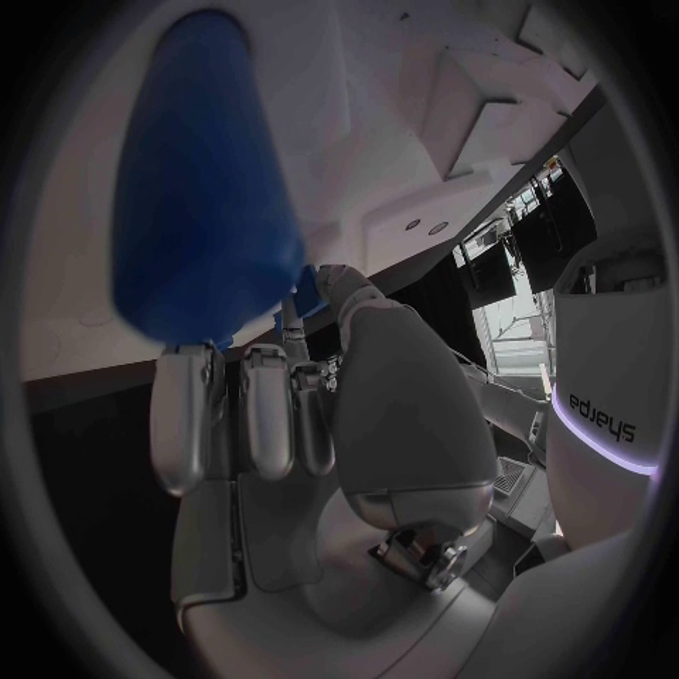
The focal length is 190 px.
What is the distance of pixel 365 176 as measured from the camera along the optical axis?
0.261 feet

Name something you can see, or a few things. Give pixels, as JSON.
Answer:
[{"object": "white task board", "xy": [412, 129]}]

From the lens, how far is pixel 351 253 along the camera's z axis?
15.6 cm

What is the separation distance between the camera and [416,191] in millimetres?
105

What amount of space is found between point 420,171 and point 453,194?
39 millimetres

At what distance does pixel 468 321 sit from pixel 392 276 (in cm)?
127.3

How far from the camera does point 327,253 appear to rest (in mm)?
132

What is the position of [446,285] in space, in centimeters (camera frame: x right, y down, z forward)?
(88.8, -33.7, 133.7)

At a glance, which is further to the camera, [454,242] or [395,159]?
[454,242]

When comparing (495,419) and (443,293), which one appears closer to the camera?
(495,419)

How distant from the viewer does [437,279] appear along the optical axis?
1364 millimetres

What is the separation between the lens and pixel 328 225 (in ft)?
0.36

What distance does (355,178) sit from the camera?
3.12 inches

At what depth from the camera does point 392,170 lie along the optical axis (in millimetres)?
80

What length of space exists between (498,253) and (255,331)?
5.236 feet

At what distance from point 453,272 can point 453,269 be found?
0.02 m

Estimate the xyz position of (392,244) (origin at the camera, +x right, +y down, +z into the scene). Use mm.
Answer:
(54, -70, 164)

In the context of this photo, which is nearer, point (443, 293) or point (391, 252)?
point (391, 252)
